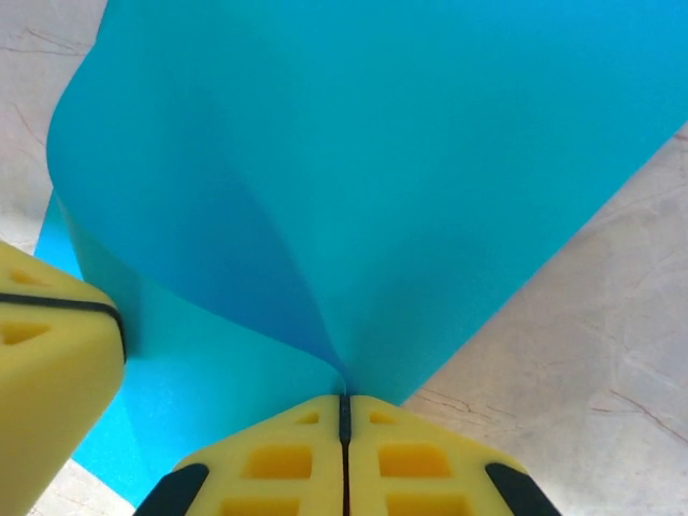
Depth-wise, which is further back, point (618, 16) or point (68, 135)?
a: point (68, 135) b: point (618, 16)
Answer:
a
Can you estimate how far point (530, 37) is from point (505, 98)? (Unit: millimetres)
Answer:
9 mm.
From this vantage point, how far off is point (294, 461)?
a: 105 mm b: 229 mm c: 71 mm d: 155 mm
Answer:
c
Point (447, 168) to point (294, 461), how far?
a: 32 mm b: 57 mm
Answer:
b
Is point (530, 37) nearer than 100 mm to the camera or not?
a: No b: Yes
Answer:
b
What's the camera depth reading for point (447, 168)?
a: 73 mm b: 121 mm
Answer:
a
From the viewpoint of this shot, is point (505, 98) under 50 mm away?
a: Yes b: No
Answer:
b
Is the separation between point (668, 497) and the camera under 200 mm?
a: No b: Yes
Answer:
b
